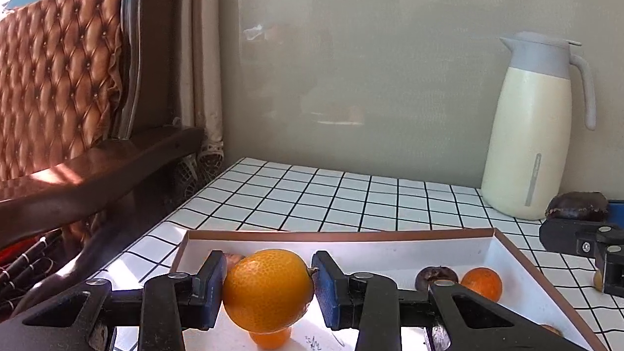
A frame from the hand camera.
> Suppose the round orange fruit @ (269, 290) gets packed so it sits right over the cream thermos jug. In the photo, does the round orange fruit @ (269, 290) move right or left?
[A] right
[B] left
A
> Taking max over x of the image's centre point and the cream thermos jug, which would be picked, the object or the centre?
[A] the object
[B] the centre
A
> Turn the image upside down: which of the cream thermos jug or the round orange fruit @ (269, 290) would now appear higher?
[A] the round orange fruit
[B] the cream thermos jug
A
> If the photo were a map with north at the top, would the cream thermos jug be south of the round orange fruit @ (269, 290)?
[A] no
[B] yes
A
> A robot must reject the incorrect claim about distance to the camera. Which does it reject: the cream thermos jug is nearer or the round orange fruit @ (269, 290) is nearer?
[A] the round orange fruit is nearer
[B] the cream thermos jug is nearer
B
> Considering only the cream thermos jug and the round orange fruit @ (269, 290), is the round orange fruit @ (269, 290) in the background or the foreground?
[A] the foreground
[B] the background
A
